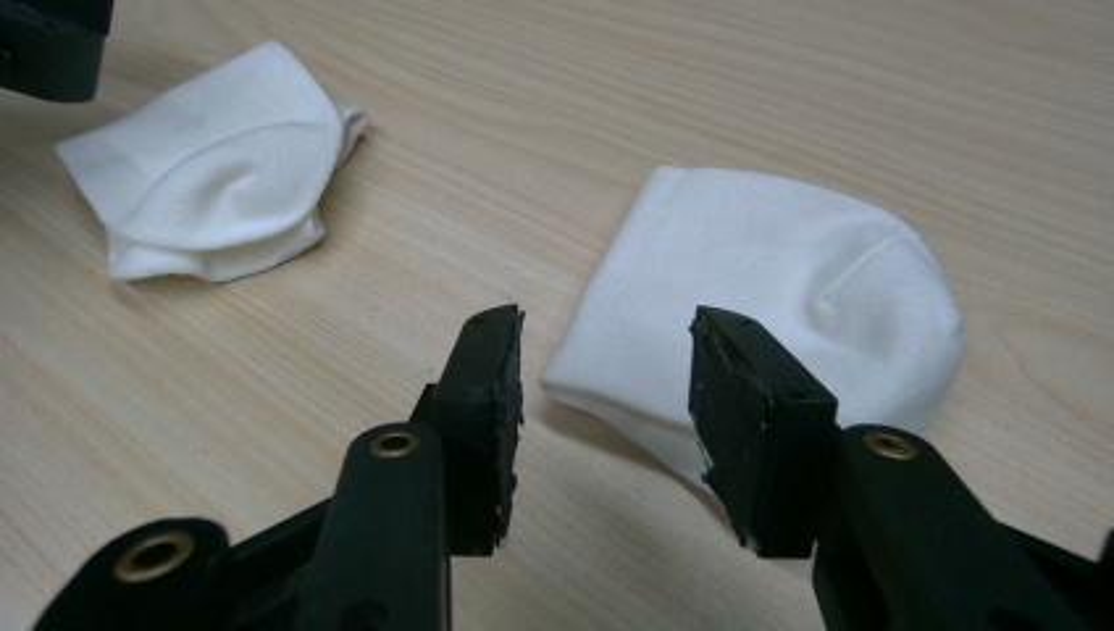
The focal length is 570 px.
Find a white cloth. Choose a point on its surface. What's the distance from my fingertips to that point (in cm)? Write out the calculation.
Where the fingertips would meet: at (600, 359), depth ≈ 11.2 cm
White cloth: at (203, 174), depth ≈ 16.5 cm
Ahead = object depth - fingertip depth = 16.5 - 11.2 = 5.3 cm
Right of the fingertips ≈ -11.2 cm
Down from the fingertips ≈ -5.0 cm
Distance = √(ahead² + right² + down²) = √(5.3² + (-11.2)² + (-5.0)²) = 13.4 cm
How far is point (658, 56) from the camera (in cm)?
23.5
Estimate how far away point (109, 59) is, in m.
0.239
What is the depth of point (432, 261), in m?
0.176
